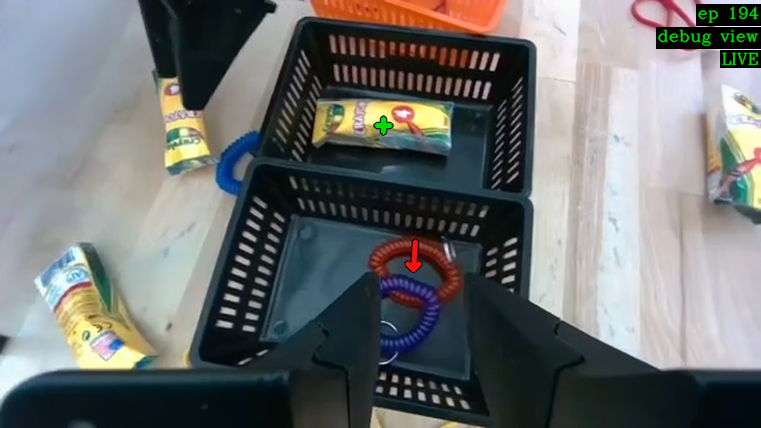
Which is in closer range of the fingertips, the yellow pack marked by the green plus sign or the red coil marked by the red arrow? red coil
